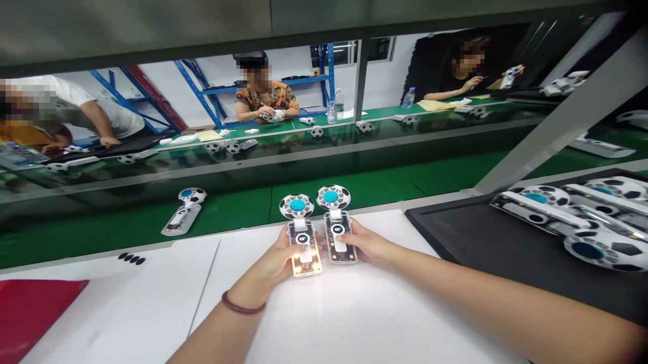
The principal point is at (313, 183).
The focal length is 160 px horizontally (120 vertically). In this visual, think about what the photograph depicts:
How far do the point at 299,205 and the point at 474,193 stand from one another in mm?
438

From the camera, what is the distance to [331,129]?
3.640 feet

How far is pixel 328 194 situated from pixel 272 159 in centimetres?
49.4

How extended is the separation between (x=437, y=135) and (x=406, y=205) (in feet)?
2.02

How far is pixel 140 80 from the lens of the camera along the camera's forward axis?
7.718 ft

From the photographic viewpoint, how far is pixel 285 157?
72.2 centimetres

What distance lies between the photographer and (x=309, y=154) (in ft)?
2.42

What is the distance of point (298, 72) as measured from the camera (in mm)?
2461

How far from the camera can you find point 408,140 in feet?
2.32

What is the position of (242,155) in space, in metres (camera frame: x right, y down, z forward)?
(-0.356, -0.185, 0.801)

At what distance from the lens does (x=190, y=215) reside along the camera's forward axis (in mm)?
413

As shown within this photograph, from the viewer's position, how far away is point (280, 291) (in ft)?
0.81

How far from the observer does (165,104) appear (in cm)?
268.7

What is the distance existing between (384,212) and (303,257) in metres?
0.22

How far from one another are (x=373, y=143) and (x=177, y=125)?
3832mm

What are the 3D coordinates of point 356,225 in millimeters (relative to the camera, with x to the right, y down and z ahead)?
(76, 102, 285)

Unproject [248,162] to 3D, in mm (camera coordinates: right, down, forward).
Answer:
(-277, -113, 673)
